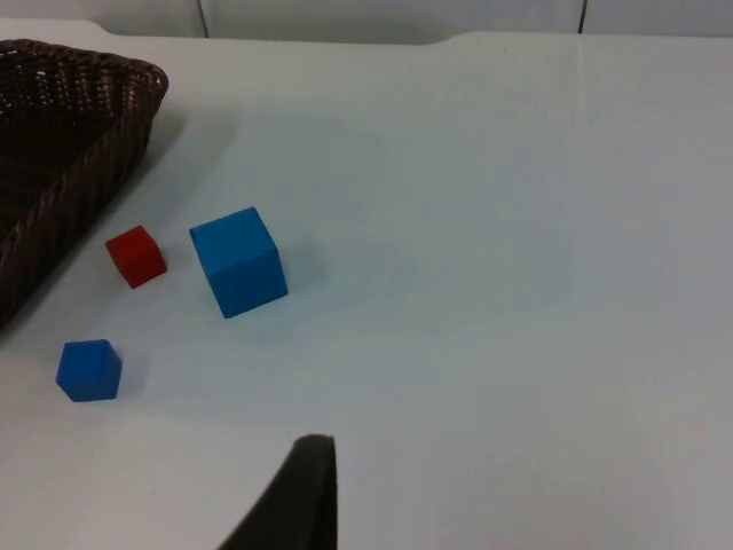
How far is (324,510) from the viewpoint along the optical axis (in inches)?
3.58

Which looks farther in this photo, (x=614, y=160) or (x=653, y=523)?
(x=614, y=160)

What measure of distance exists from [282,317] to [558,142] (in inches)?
11.41

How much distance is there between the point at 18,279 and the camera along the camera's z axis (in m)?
0.462

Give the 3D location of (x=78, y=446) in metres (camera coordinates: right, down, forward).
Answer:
(-0.178, 0.094, 0.437)

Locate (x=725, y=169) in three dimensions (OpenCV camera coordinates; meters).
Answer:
(0.291, -0.102, 0.570)

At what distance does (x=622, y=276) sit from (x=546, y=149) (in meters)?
0.150

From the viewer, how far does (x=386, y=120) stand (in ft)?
2.086

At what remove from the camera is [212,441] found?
433 mm

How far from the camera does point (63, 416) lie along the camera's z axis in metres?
0.451

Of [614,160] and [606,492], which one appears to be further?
[614,160]

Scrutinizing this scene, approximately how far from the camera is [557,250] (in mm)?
522

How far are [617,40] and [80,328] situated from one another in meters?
0.568

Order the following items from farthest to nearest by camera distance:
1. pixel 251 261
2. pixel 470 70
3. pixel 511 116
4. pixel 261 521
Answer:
pixel 470 70 > pixel 511 116 > pixel 251 261 > pixel 261 521

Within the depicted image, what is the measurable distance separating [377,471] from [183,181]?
12.40 inches

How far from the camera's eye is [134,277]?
1.692ft

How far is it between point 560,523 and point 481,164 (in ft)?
1.020

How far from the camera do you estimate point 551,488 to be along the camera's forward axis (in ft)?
1.318

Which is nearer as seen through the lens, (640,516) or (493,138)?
(640,516)

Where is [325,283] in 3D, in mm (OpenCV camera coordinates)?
(-29, -8, 513)

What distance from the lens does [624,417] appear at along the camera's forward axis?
0.428 metres

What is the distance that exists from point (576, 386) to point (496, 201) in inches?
7.05

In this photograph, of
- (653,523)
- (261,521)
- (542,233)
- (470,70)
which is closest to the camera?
(261,521)
